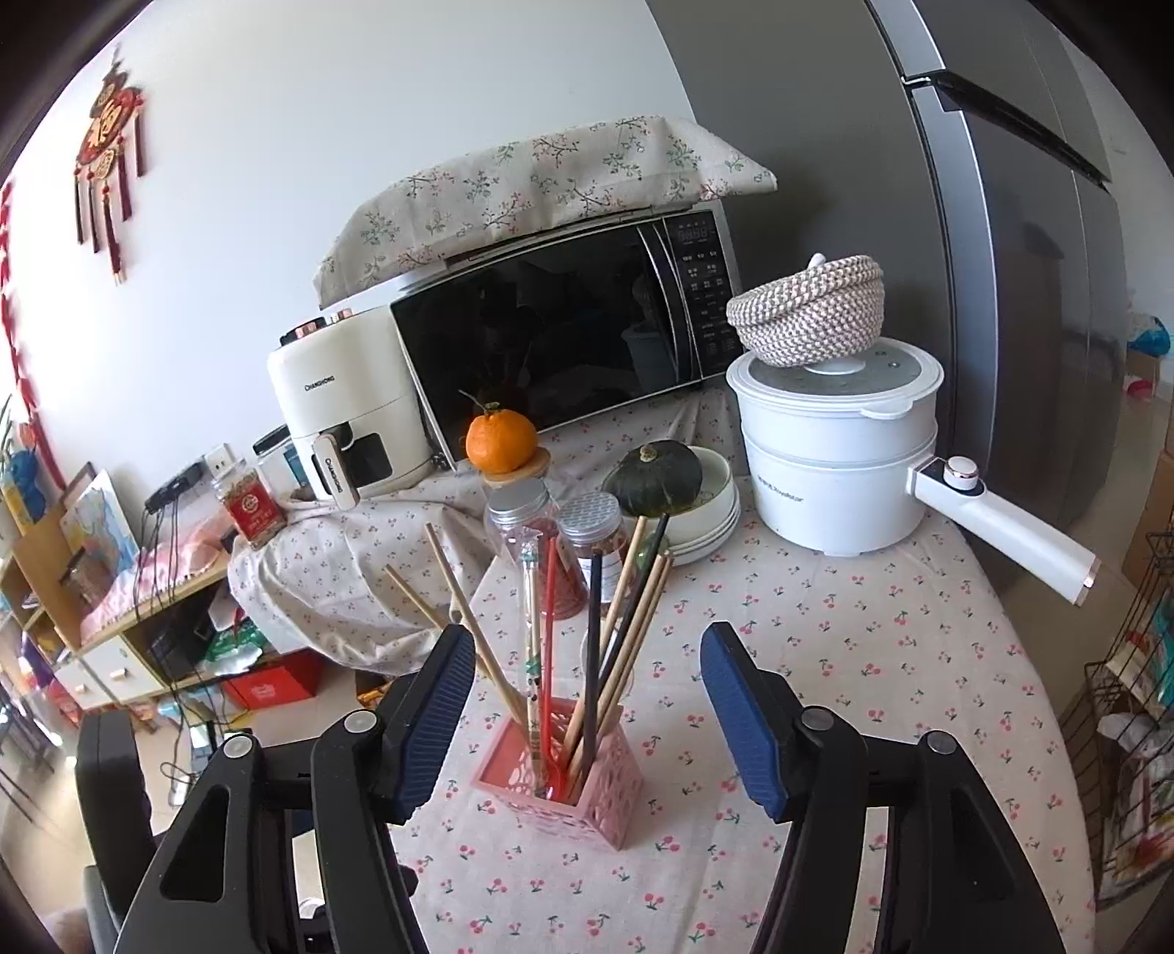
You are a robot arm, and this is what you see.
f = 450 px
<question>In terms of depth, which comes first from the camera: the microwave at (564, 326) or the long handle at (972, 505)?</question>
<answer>The long handle</answer>
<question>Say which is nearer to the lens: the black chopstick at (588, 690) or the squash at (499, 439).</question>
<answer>The black chopstick</answer>
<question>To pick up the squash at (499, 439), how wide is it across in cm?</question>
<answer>7.8 centimetres</answer>
